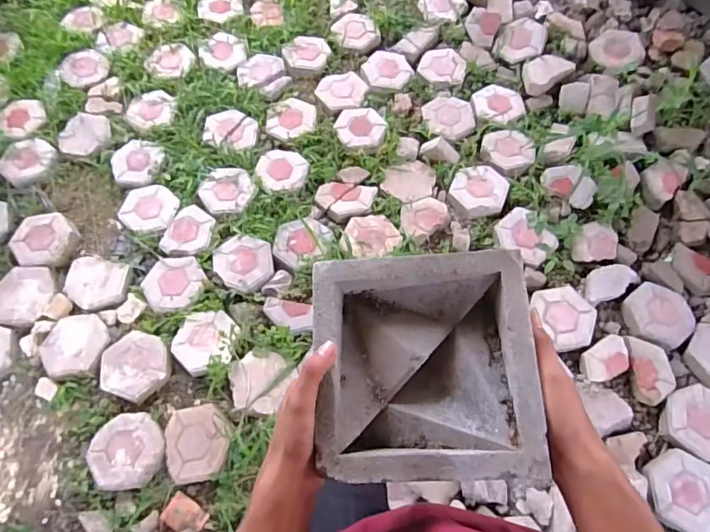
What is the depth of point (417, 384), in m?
0.412
